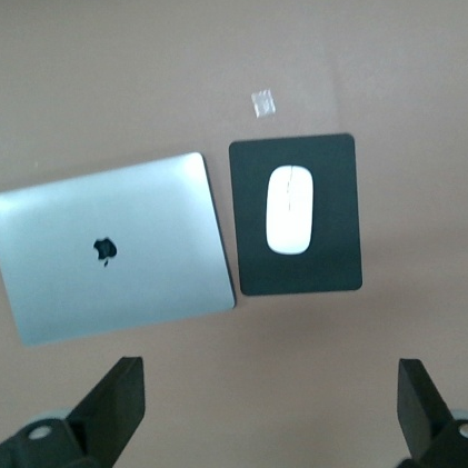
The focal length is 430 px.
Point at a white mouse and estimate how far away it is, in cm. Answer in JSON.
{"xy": [289, 198], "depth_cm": 54.2}
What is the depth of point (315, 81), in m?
0.55
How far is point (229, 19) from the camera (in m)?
0.54
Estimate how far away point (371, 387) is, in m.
0.58
